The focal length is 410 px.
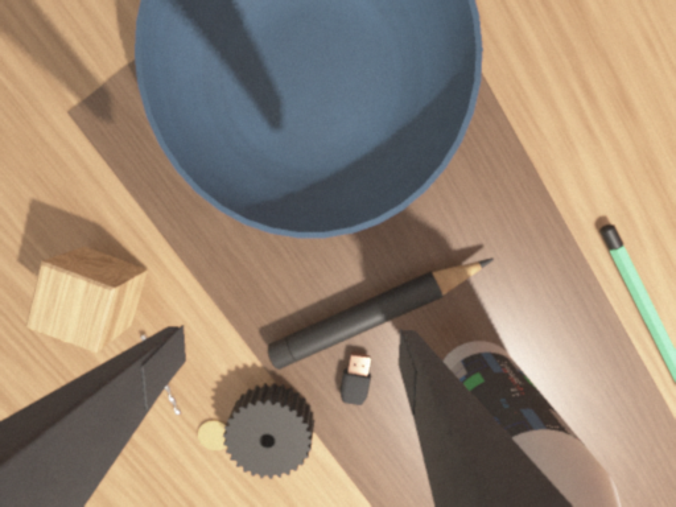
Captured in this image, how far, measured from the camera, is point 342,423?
0.272 meters

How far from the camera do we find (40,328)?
21.9cm

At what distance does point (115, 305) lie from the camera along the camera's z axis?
0.224 metres

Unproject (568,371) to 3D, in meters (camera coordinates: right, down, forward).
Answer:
(0.146, 0.075, 0.261)

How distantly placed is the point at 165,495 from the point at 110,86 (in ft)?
0.881

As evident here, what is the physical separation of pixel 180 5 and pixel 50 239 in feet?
0.511

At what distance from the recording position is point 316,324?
0.247 metres

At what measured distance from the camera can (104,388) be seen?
0.317 ft

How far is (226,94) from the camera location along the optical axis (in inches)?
8.72

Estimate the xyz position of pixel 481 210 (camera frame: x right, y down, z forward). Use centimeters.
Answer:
(8.3, -2.5, 23.9)

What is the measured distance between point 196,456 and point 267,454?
0.061 metres

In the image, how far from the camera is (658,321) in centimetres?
24.5

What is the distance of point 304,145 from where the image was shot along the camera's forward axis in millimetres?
229

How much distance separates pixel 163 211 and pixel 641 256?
0.284 m

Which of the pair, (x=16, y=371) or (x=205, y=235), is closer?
(x=205, y=235)

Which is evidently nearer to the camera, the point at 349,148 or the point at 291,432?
the point at 349,148

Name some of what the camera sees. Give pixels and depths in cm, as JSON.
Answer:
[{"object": "bowl", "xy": [309, 103], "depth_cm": 22.4}, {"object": "pencil", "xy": [639, 295], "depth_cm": 24.2}, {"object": "coin", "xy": [211, 435], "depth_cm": 27.5}, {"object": "bottle", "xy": [532, 423], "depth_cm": 17.8}, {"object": "plug", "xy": [355, 380], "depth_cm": 25.4}, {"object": "marker", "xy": [369, 314], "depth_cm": 23.7}]
